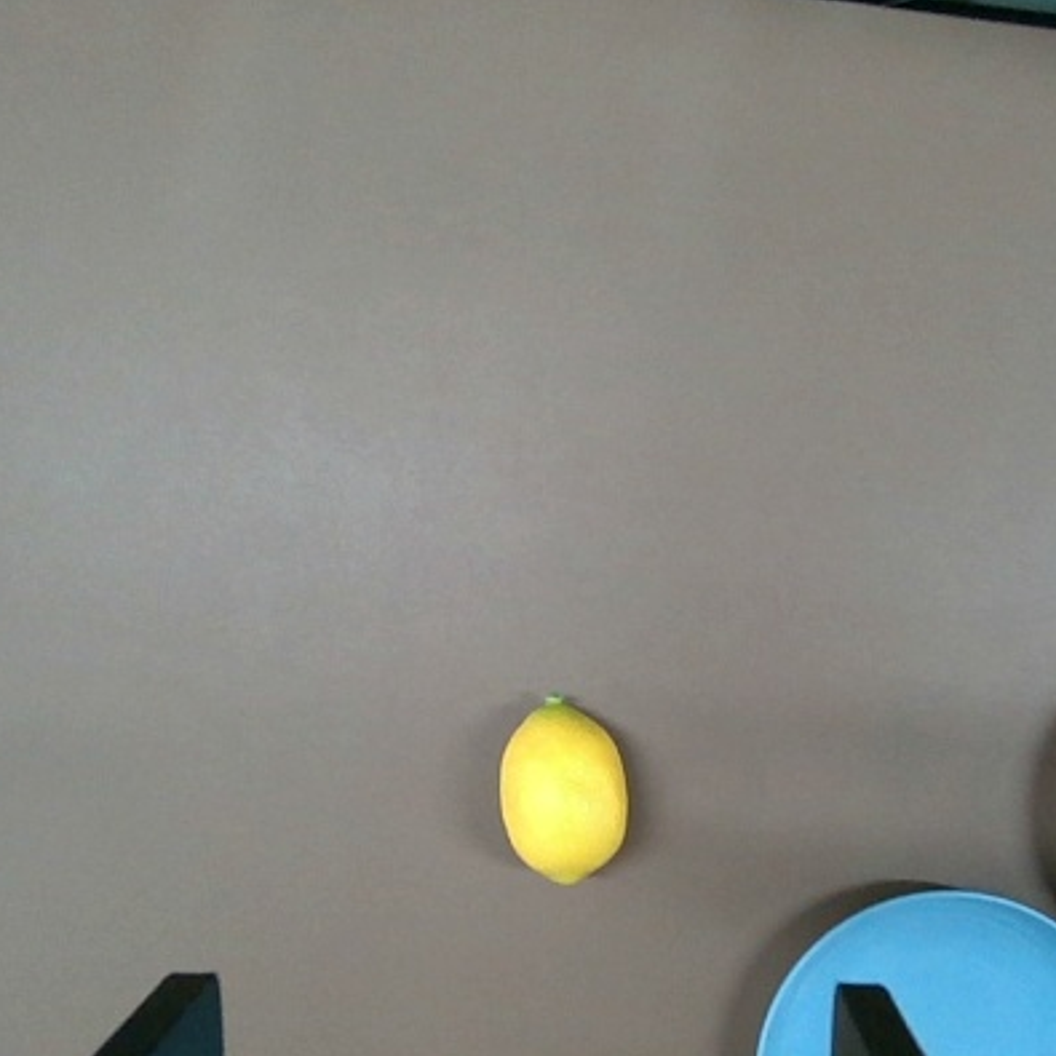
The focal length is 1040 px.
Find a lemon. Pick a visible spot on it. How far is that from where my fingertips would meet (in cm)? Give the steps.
Where the fingertips would meet: at (528, 1034), depth ≈ 16.4 cm
Lemon: at (565, 779), depth ≈ 49.4 cm
Forward = object depth - fingertip depth = 49.4 - 16.4 = 33.0 cm
Right of the fingertips ≈ -0.3 cm
Down from the fingertips ≈ 0.3 cm
Distance = sqrt(forward^2 + right^2 + down^2) = sqrt(33.0^2 + (-0.3)^2 + 0.3^2) = 33.0 cm
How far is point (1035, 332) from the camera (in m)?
0.543
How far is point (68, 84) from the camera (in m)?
0.545
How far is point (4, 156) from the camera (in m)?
0.547
